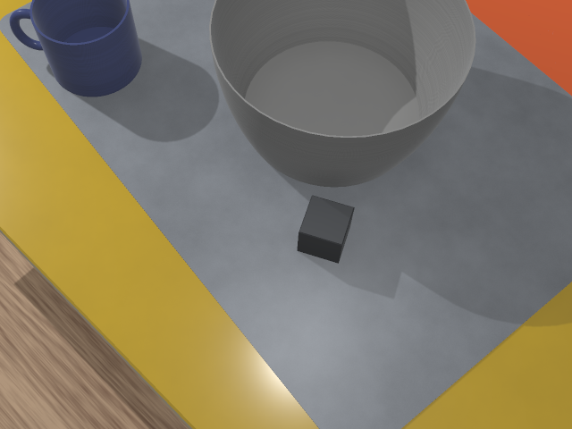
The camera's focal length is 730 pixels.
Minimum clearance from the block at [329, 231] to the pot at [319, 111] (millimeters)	20
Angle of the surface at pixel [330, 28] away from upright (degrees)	19
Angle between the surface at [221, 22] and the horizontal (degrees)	84
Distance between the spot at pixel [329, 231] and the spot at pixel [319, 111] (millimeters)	164
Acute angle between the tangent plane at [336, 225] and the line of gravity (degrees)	90
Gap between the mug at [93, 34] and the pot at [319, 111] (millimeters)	98
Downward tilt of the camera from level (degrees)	62
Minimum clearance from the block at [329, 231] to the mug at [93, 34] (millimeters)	250
